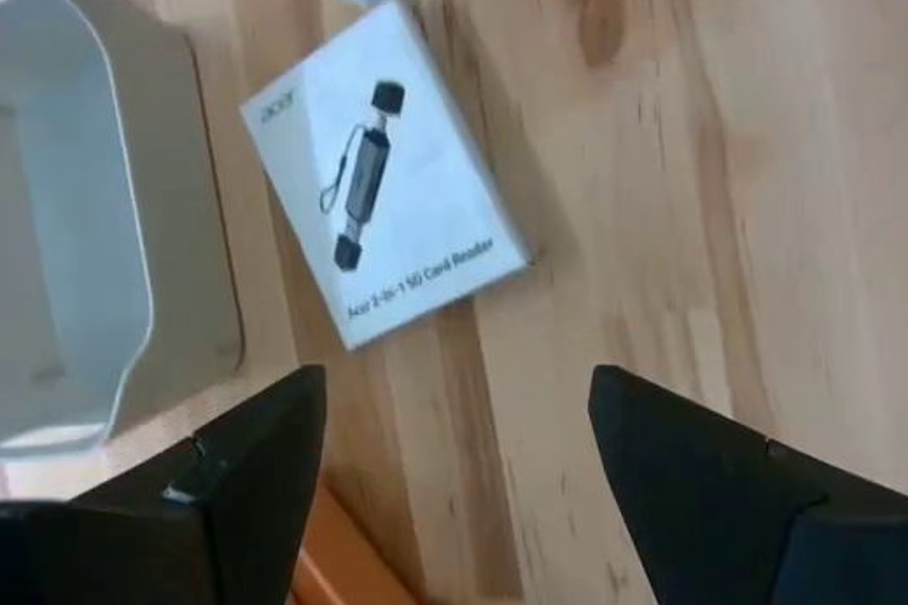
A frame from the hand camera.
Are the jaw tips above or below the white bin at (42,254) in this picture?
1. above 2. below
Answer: 2
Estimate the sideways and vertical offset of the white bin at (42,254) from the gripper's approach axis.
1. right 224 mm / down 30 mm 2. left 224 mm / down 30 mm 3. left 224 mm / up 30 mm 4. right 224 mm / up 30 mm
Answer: 2
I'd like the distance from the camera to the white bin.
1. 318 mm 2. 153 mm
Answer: 1
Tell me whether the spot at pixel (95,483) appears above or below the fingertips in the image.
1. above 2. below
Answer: 2
